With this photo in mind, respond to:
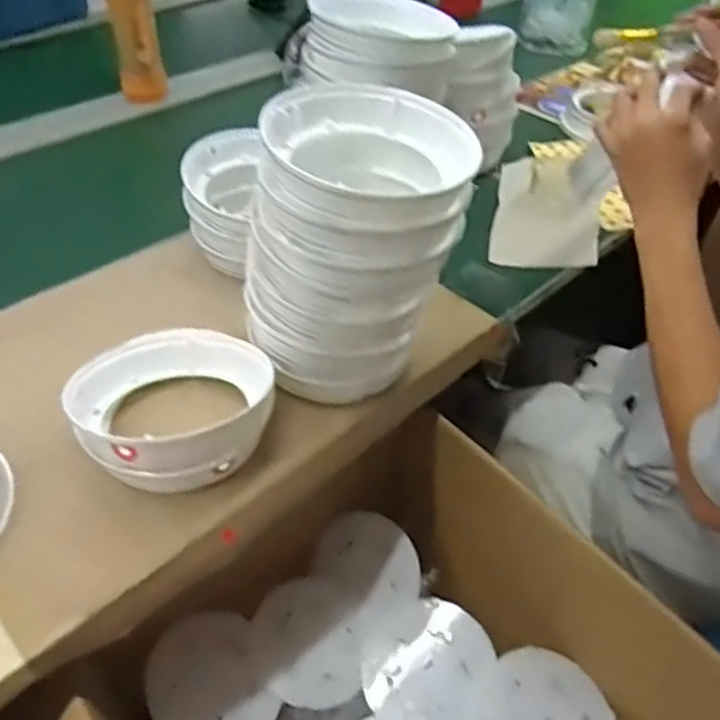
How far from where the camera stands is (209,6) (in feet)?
4.446

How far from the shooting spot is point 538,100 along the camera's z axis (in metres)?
1.067

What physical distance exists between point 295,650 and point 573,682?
0.272m

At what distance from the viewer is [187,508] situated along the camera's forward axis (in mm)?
520

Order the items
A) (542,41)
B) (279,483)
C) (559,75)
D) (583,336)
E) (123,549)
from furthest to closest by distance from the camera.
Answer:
(542,41), (559,75), (583,336), (279,483), (123,549)

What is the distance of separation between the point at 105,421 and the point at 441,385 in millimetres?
309

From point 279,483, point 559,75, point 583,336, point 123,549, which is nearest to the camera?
point 123,549

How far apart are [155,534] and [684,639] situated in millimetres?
431

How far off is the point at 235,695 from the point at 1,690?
0.846 ft

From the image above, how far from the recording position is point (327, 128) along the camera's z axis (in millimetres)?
535

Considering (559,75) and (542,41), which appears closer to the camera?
(559,75)

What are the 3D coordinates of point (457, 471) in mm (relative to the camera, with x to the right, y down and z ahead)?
(99, 114, 692)

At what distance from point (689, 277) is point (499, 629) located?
42.2cm

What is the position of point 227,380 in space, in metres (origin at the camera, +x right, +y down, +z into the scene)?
(-0.115, 0.018, 0.588)

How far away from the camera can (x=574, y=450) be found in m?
0.760

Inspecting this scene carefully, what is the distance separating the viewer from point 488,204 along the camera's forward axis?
2.704 ft

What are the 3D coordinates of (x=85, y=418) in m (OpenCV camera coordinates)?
(-0.215, 0.046, 0.531)

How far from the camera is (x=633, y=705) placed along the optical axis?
0.611 metres

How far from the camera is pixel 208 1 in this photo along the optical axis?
1355 mm

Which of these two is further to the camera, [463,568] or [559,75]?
[559,75]

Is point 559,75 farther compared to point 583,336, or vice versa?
point 559,75

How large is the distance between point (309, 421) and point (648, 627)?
1.115 ft

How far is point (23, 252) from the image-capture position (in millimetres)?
1083
